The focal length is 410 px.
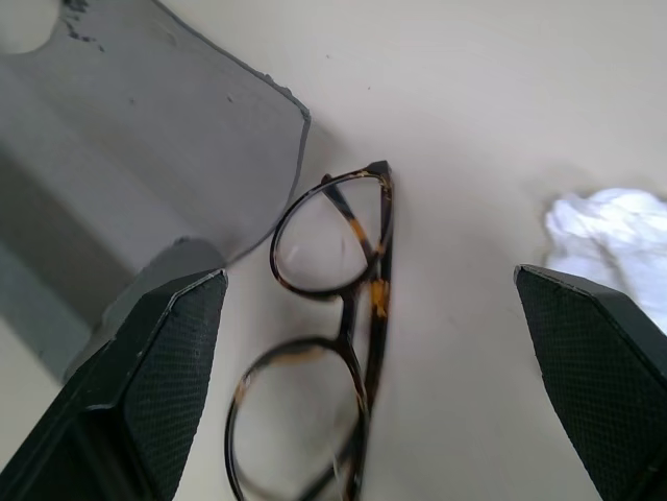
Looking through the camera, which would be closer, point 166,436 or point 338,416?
point 166,436

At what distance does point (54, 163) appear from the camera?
175mm

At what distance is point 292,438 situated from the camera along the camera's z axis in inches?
5.26

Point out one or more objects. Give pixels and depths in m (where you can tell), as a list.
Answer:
- glasses [327,355]
- crumpled white scrap [610,235]: 0.160 m

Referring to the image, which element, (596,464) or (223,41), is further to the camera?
(223,41)

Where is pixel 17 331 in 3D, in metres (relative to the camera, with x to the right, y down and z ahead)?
(-0.111, 0.029, 0.144)

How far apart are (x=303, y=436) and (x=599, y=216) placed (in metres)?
0.141

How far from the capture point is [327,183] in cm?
17.6

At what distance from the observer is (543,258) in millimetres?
159

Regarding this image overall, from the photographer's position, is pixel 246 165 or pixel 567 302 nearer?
pixel 567 302

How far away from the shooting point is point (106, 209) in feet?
0.548

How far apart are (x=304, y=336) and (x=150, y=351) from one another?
91 mm

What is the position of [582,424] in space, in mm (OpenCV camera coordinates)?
(46, 31, 74)

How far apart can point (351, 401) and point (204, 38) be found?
0.189 meters

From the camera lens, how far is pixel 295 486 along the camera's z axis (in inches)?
5.08

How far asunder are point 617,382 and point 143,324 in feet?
0.248

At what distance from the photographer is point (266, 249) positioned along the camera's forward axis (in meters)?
0.162

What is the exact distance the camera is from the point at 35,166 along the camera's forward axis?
172 mm
